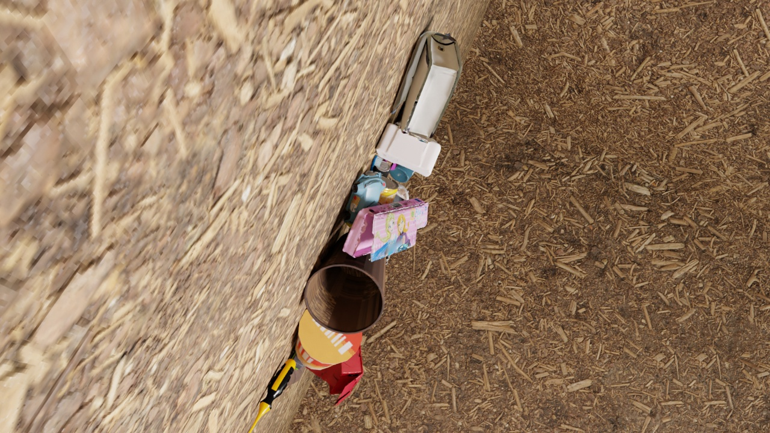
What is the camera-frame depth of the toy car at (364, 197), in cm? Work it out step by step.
Opposite edges: (368, 170), (351, 223)
True span parallel to the image plane ≈ 9.3 cm
Span in the image = sqrt((368 - 351)^2 + (223 - 170)^2) = 56 px
Focal length ≈ 550 px
Depth = focal length * true span / span in the image = 550 * 9.3 / 56 = 91.3 cm
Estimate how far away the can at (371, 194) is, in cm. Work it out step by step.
Opposite edges: (346, 211), (397, 183)
True span parallel to the image plane ≈ 10.6 cm
Span in the image = sqrt((397 - 346)^2 + (211 - 183)^2) = 58 px
Depth = focal length * true span / span in the image = 550 * 10.6 / 58 = 100.5 cm
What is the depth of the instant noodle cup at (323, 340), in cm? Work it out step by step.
Opposite edges: (297, 326), (357, 351)
True span parallel to the image plane ≈ 13.0 cm
Span in the image = sqrt((357 - 297)^2 + (351 - 326)^2) = 65 px
Depth = focal length * true span / span in the image = 550 * 13.0 / 65 = 110.0 cm
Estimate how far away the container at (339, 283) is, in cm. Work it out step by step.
Opposite edges: (383, 259), (332, 330)
True span parallel to the image plane ≈ 15.4 cm
Span in the image = sqrt((383 - 332)^2 + (330 - 259)^2) = 87 px
Depth = focal length * true span / span in the image = 550 * 15.4 / 87 = 97.4 cm
